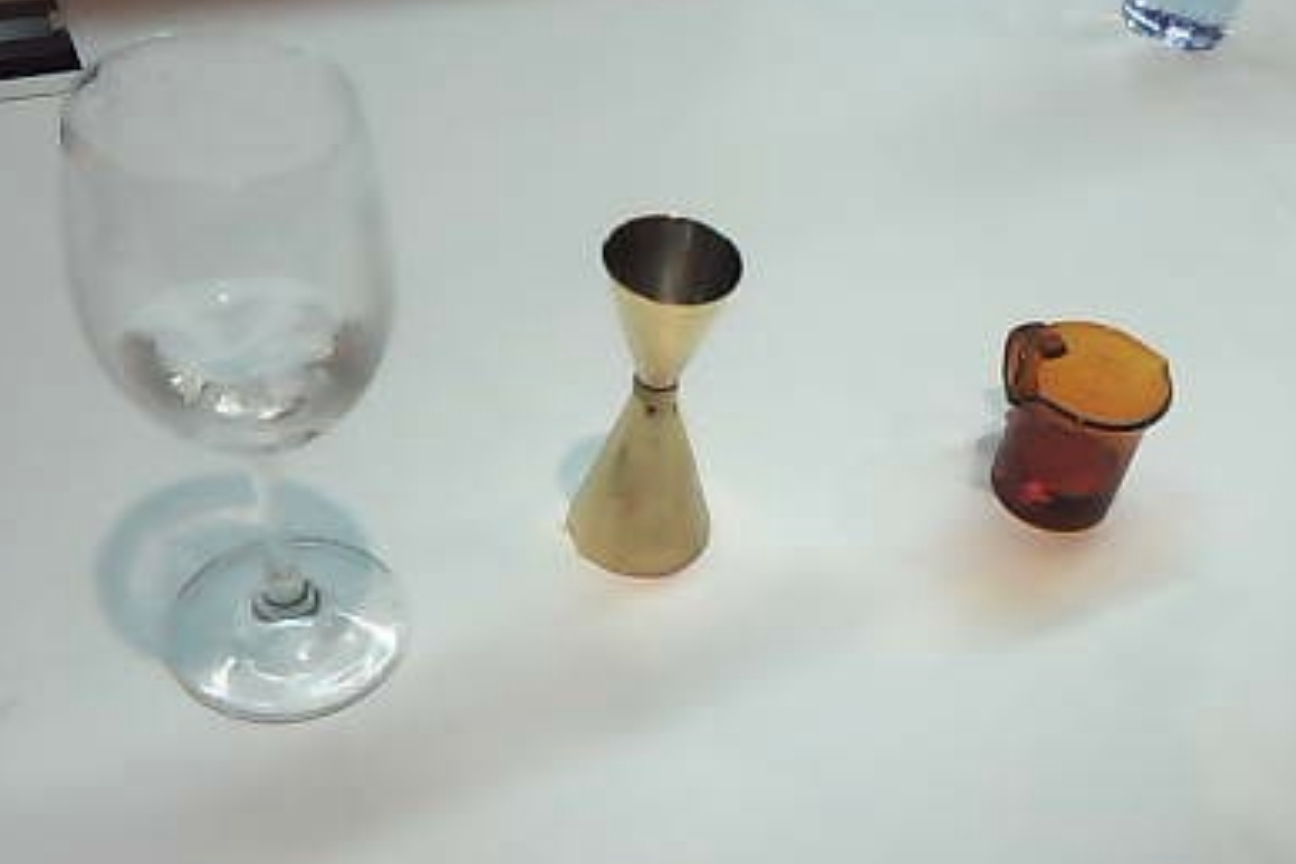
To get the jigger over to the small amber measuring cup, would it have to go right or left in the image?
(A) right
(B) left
(A)
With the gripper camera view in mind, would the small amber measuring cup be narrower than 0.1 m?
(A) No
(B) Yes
(B)
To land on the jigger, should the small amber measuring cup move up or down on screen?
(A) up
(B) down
(B)
